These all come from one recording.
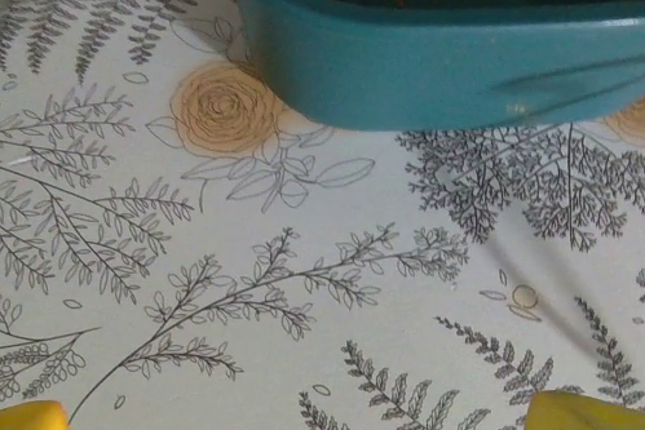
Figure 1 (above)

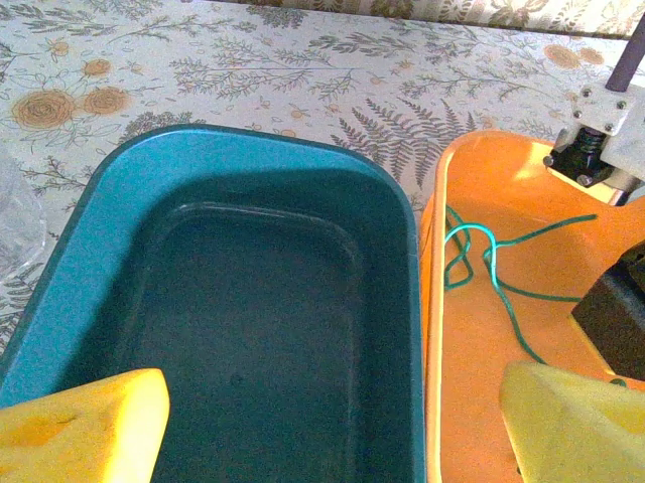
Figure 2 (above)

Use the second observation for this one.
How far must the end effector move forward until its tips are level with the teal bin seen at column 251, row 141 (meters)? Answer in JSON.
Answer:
{"value_m": 0.152}
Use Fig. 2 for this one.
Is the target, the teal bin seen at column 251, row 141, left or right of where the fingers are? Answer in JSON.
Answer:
{"value": "left"}
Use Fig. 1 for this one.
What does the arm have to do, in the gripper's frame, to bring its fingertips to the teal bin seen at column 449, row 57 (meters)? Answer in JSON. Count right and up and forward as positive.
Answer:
{"right_m": 0.037, "up_m": 0.058, "forward_m": 0.059}
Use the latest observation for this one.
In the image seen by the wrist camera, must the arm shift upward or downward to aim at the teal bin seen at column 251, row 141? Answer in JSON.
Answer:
{"value": "up"}
